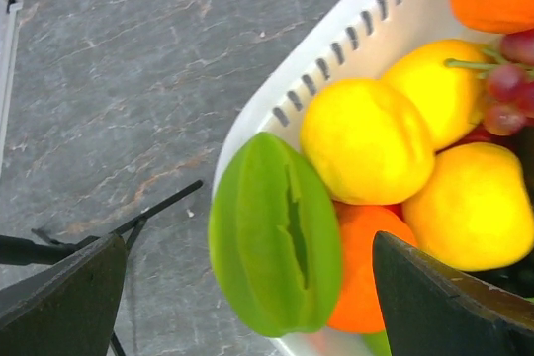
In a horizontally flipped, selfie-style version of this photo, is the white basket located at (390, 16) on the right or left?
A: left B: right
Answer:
A
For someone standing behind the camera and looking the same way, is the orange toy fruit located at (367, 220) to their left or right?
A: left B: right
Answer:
B
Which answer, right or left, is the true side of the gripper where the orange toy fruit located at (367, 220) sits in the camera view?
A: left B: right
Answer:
B
